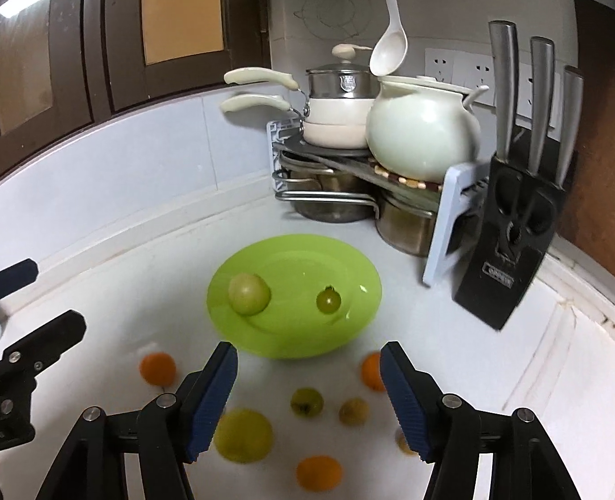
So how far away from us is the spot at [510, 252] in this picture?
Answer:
24.4 cm.
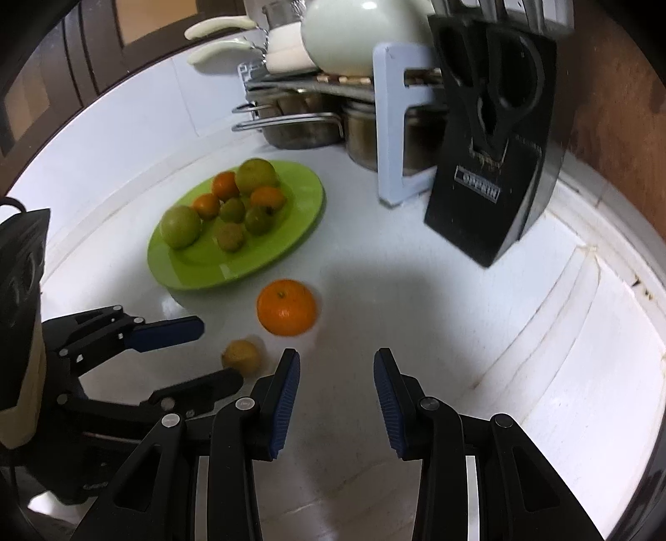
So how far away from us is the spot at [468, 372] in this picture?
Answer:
15.5 cm.
